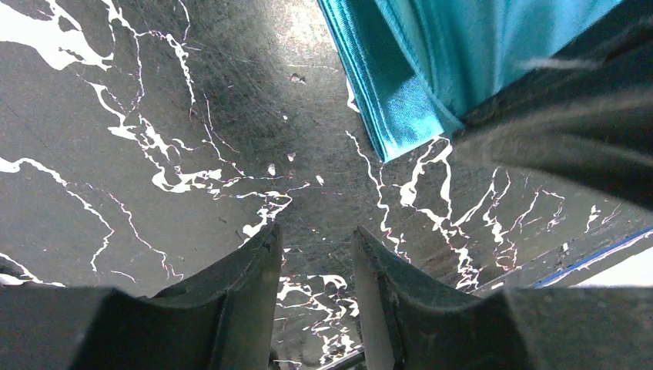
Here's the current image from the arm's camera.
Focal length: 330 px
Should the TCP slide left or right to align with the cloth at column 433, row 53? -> Right.
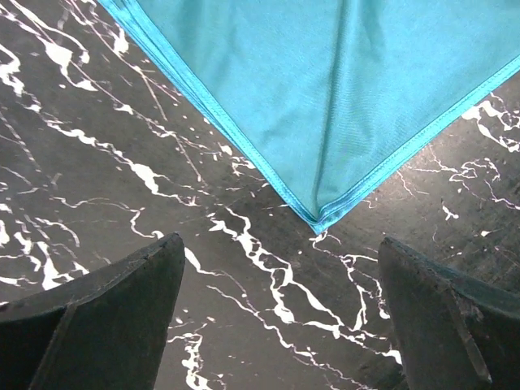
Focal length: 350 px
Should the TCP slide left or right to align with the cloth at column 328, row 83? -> Right.
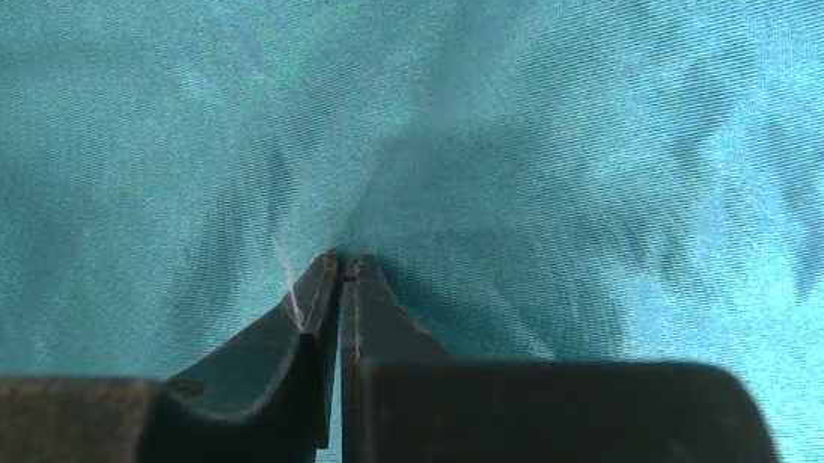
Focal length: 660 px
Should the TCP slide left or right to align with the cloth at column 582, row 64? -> Right.
